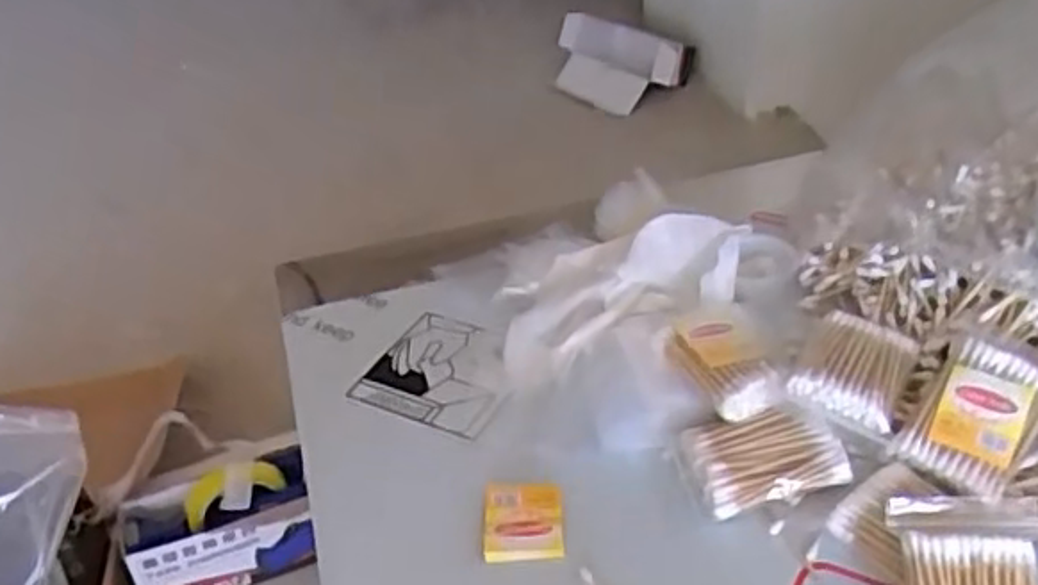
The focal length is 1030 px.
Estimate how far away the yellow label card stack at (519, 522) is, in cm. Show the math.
Edges: (482, 523), (563, 523)
Physical span ≈ 4.2 cm
Span in pixels = 563 - 482 = 81 px
Distance = focal length × physical span / span in pixels = 1030 × 4.2 / 81 = 53.4 cm
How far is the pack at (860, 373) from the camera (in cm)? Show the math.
Edges: (802, 347), (901, 391)
Physical span ≈ 5.7 cm
Span in pixels = √((901 - 802)² + (391 - 347)²) = 108 px
Distance = focal length × physical span / span in pixels = 1030 × 5.7 / 108 = 54.4 cm
